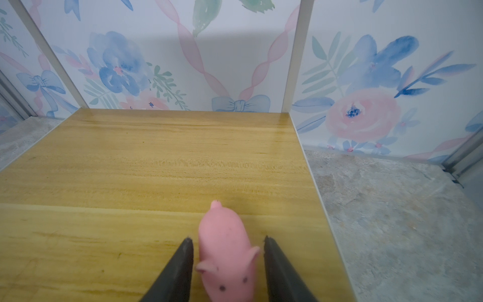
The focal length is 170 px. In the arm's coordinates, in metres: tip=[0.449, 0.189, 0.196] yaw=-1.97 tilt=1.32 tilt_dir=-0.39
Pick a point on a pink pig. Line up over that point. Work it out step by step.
Pink pig: at (224, 248)
Going straight down, the gripper lands at: (226, 247)
Error right in the image ≈ -0.001 m
Error up in the image ≈ -0.005 m
Image right, in the arm's axes = (cos(yaw), sin(yaw)) = (cos(-1.97), sin(-1.97)) = (-0.389, -0.921)
Image up, in the arm's axes = (-sin(yaw), cos(yaw)) = (0.921, -0.389)
Move = error right × image right + error up × image up = -0.001 × (-0.389, -0.921) + (-0.005) × (0.921, -0.389) = (-0.004, 0.003) m
Target = tip + move = (0.449, 0.189) + (-0.004, 0.003) = (0.445, 0.192) m
Length of the move = √((-0.004)² + 0.003²) = 0.005 m
Lined up already (within 0.02 m)? 0.005 < 0.02, so yes
